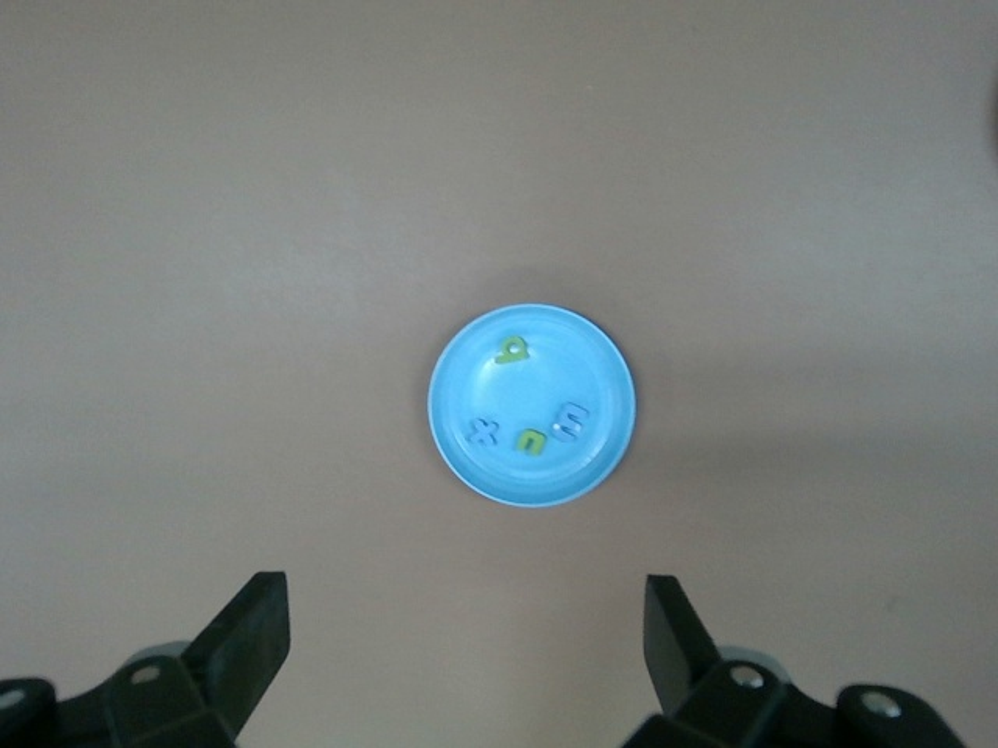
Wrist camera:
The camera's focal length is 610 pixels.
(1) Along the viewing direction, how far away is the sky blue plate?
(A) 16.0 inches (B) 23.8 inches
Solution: (B) 23.8 inches
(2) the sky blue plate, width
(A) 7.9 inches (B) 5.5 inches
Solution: (A) 7.9 inches
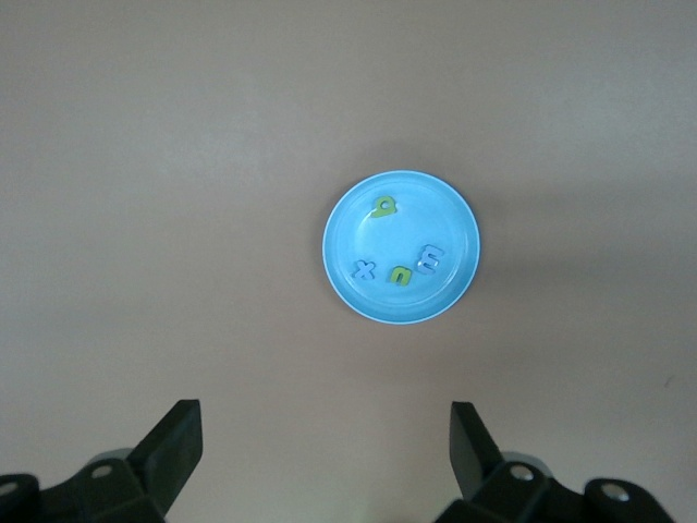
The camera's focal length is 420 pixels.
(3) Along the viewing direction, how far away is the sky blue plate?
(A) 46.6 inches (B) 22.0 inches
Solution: (B) 22.0 inches
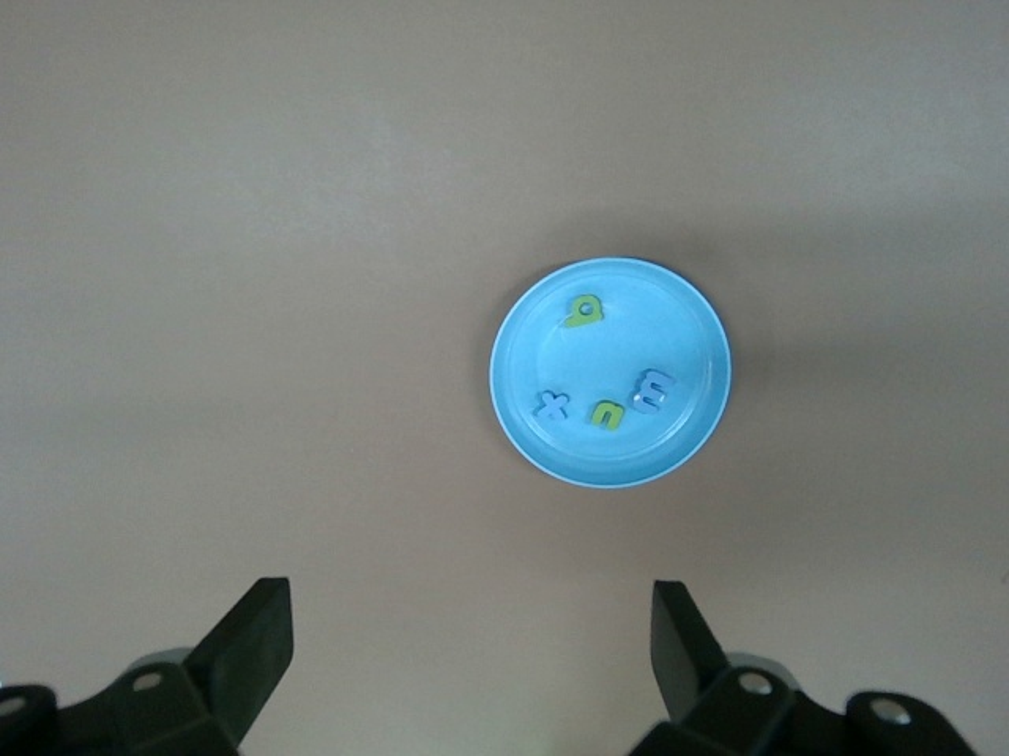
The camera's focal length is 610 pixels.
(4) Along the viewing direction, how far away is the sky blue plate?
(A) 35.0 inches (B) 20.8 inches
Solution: (B) 20.8 inches
